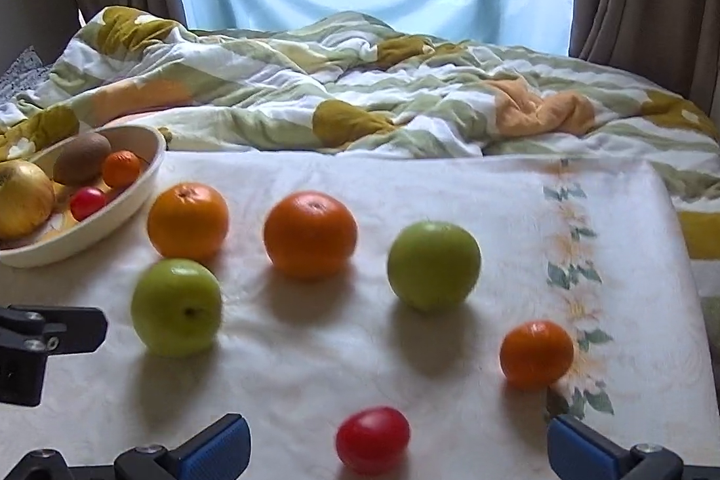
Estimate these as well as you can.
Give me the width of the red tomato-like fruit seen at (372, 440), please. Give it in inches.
Just about 1.3 inches.
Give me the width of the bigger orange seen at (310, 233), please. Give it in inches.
Just about 2.2 inches.
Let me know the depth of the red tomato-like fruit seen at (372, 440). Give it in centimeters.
It's roughly 20.0 centimeters from the lens.
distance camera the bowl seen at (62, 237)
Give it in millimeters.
About 286 millimeters from the camera.
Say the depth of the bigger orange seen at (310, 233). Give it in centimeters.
Roughly 27.5 centimeters from the viewpoint.
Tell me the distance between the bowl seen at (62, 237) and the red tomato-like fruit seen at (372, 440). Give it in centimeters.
Straight line: 26.3 centimeters.
